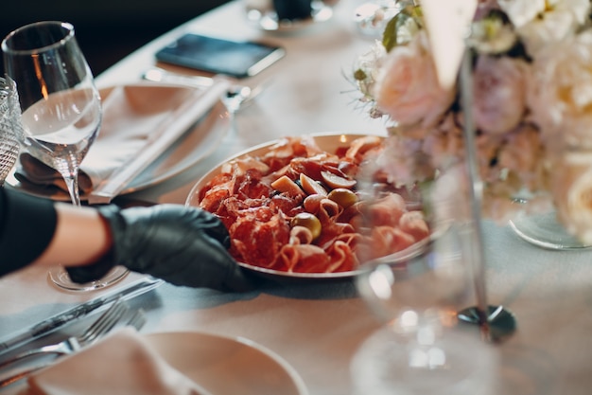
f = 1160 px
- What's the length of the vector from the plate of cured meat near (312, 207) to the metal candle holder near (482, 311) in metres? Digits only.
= 0.24
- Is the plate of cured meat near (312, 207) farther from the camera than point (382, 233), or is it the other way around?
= plate of cured meat near (312, 207)
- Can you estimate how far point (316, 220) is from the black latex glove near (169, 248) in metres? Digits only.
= 0.17
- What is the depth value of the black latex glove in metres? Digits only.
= 1.17
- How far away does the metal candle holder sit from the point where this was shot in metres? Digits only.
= 1.12
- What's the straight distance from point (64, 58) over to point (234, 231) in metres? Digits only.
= 0.26
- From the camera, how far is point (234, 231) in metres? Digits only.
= 1.24
